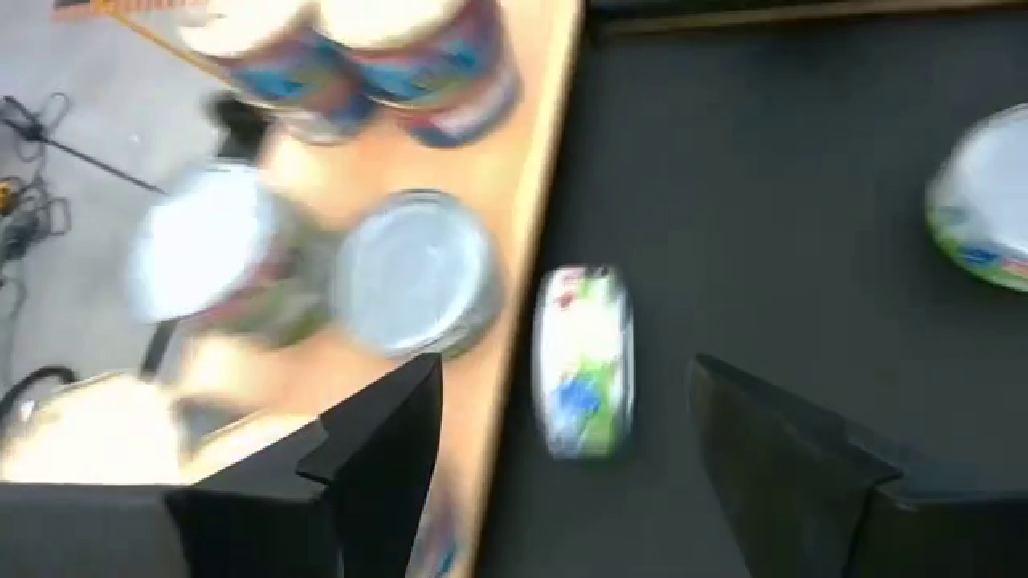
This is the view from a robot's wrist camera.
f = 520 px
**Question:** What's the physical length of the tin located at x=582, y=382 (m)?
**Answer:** 0.082

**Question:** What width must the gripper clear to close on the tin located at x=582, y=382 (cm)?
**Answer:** 4.2

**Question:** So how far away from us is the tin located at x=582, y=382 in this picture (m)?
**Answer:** 0.208

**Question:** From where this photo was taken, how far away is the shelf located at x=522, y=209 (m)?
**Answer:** 0.272

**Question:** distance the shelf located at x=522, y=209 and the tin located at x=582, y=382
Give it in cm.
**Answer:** 10.4

